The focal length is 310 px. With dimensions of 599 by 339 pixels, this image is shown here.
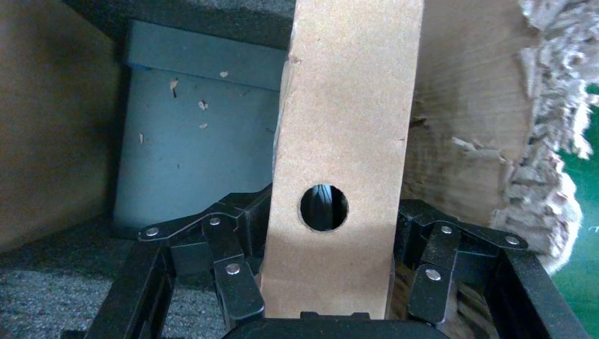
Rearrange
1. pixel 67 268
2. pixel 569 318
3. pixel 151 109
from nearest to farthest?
pixel 569 318 → pixel 67 268 → pixel 151 109

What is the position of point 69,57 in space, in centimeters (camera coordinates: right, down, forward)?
(-21.4, -10.7, 28.2)

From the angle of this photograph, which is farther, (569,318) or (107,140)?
(107,140)

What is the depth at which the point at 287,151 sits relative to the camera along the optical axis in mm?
119

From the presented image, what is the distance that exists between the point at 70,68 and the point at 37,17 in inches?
1.90

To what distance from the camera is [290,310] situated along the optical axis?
0.405ft

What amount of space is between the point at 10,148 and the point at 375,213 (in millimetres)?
281

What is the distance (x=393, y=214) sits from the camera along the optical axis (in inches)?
4.73

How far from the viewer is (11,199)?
0.244 m

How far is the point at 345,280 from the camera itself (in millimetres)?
122

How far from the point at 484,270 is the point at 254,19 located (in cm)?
25.0

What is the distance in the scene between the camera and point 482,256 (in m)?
0.100

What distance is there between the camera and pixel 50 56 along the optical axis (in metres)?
0.262

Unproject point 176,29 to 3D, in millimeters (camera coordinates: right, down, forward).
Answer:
(-123, -141, 299)

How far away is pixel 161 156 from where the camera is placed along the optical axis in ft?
1.058

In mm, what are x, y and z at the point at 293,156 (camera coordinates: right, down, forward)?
(-3, -6, 119)

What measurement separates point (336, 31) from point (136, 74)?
26.8 cm

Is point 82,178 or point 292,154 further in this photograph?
point 82,178

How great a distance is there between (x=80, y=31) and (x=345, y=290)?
336 mm

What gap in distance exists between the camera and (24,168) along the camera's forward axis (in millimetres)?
251

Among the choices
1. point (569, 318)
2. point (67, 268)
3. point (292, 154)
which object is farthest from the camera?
point (67, 268)

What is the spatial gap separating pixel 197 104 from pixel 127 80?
84mm

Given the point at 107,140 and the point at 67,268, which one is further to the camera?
the point at 107,140
